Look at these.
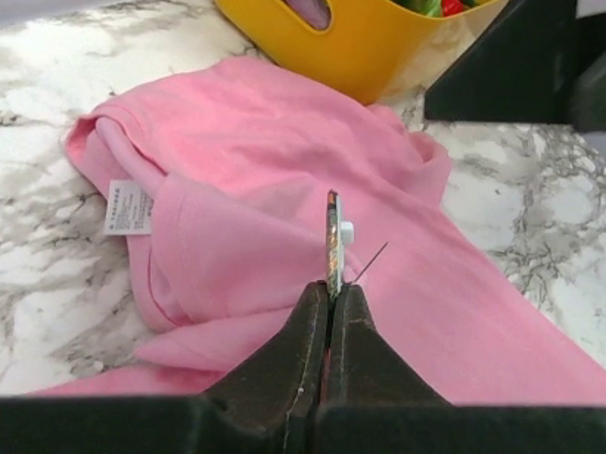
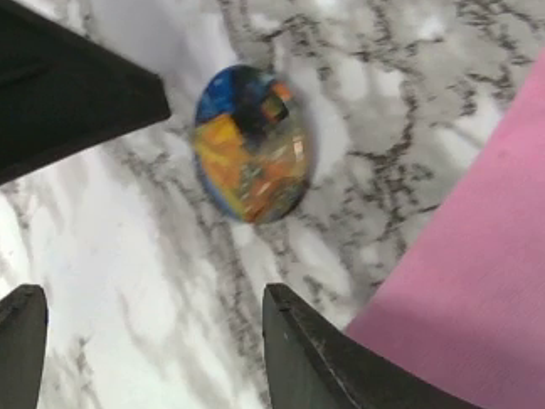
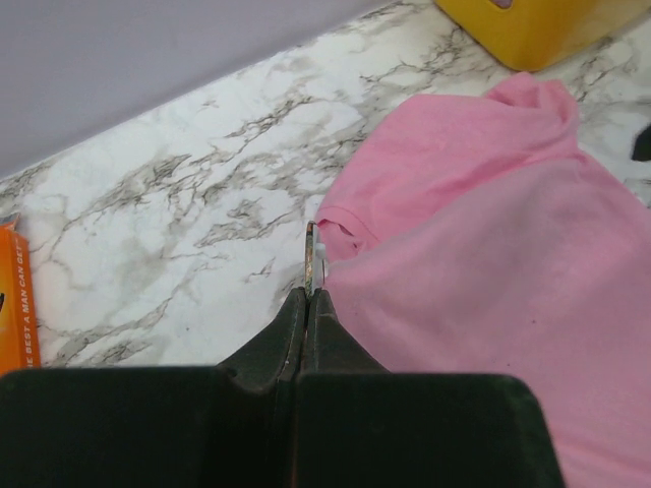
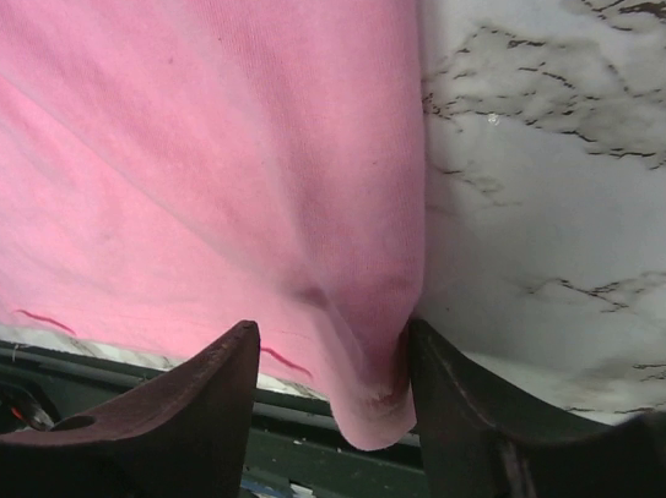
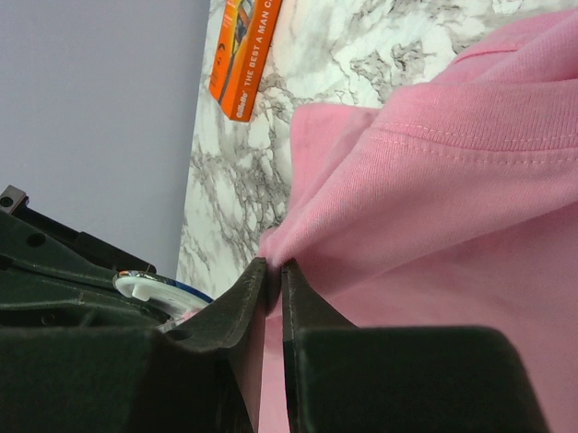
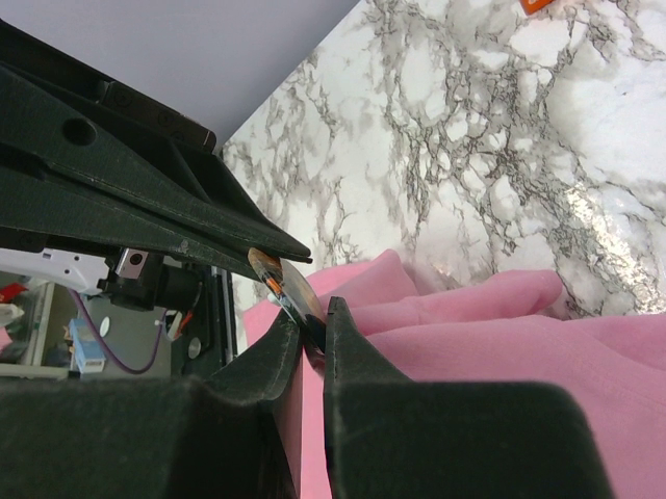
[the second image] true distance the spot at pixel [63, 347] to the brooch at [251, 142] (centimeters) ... 15.0
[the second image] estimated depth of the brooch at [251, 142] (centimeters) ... 17.9
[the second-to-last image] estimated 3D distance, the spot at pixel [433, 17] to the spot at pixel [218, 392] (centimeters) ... 22.2
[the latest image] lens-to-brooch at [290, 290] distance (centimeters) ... 12.5
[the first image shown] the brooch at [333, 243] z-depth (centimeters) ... 14.1
